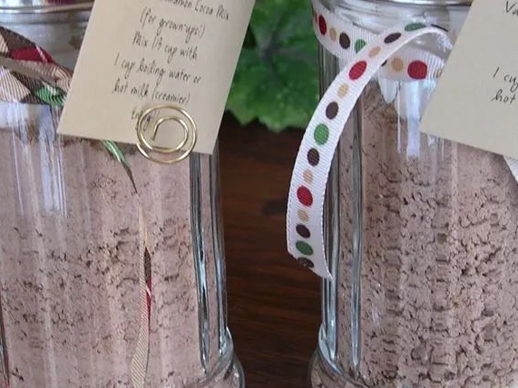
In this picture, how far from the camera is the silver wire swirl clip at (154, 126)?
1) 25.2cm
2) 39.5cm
2
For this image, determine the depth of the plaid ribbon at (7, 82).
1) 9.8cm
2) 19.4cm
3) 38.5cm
3
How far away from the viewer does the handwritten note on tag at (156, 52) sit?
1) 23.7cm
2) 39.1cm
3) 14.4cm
2
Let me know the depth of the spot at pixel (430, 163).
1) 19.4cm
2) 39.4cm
2
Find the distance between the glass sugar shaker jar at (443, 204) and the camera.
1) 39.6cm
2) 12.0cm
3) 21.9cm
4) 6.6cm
1
